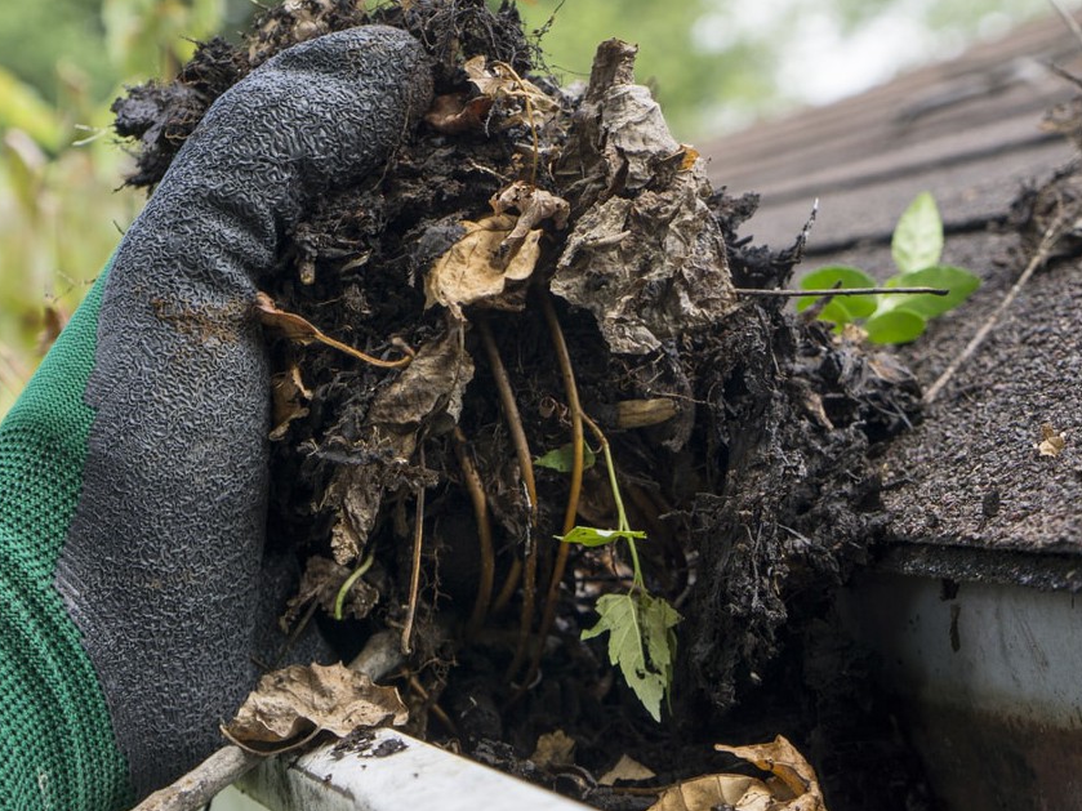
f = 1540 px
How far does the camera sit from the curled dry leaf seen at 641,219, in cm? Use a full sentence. Relative to the camera, the curled dry leaf seen at 641,219 sits at a depth of 31.2 centimetres.
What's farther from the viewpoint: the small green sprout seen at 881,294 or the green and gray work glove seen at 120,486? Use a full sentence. Comparing how far the small green sprout seen at 881,294 and the green and gray work glove seen at 120,486 are from the camera, the farther is the small green sprout.
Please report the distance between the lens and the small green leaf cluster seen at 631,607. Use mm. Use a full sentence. The depth of the small green leaf cluster seen at 631,607 is 315 millimetres.
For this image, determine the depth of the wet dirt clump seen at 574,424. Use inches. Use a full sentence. Relative to the camera, the wet dirt clump seen at 574,424 sits at a depth of 12.4 inches.
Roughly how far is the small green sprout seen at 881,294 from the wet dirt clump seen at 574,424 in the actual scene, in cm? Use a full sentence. The Euclidean distance from the small green sprout seen at 881,294 to the wet dirt clump seen at 574,424 measures 10.5 centimetres.
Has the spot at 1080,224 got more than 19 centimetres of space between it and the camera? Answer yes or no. yes
